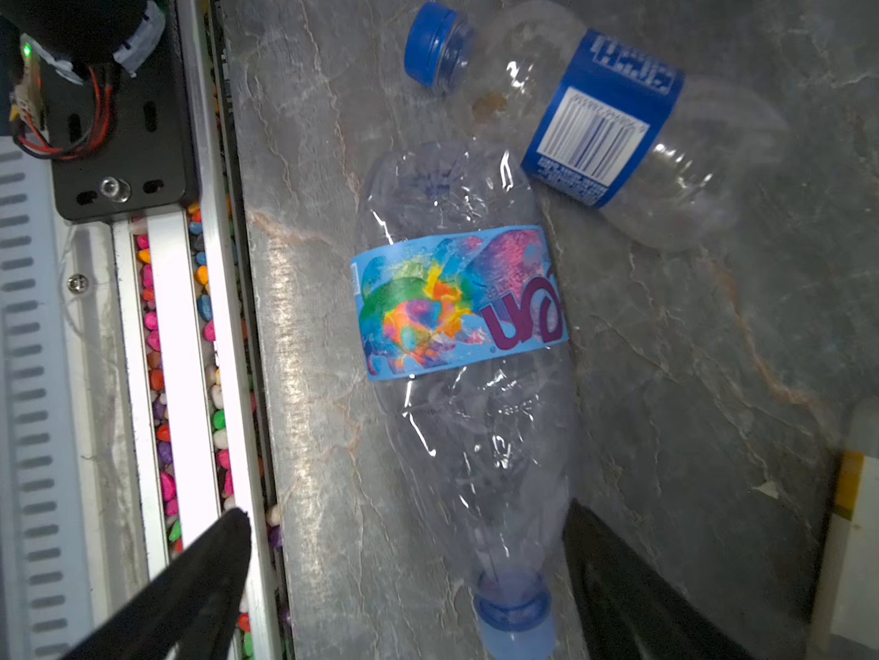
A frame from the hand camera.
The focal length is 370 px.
Query: Quick one: is the rainbow bottle near (461, 319) leftward of the tool tip?
Result: Nope.
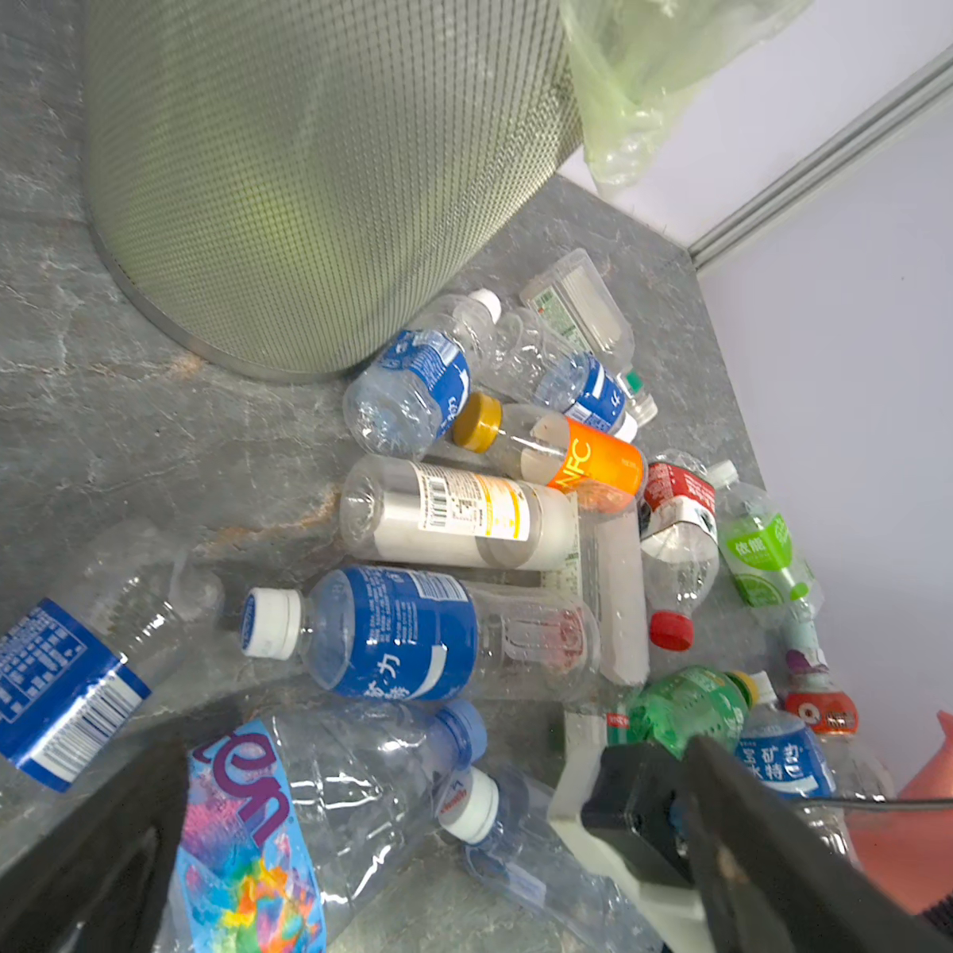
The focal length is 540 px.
Query: Quick one: is the multicoloured-label bottle near (275, 823) leftward of the tool tip?
Result: Yep.
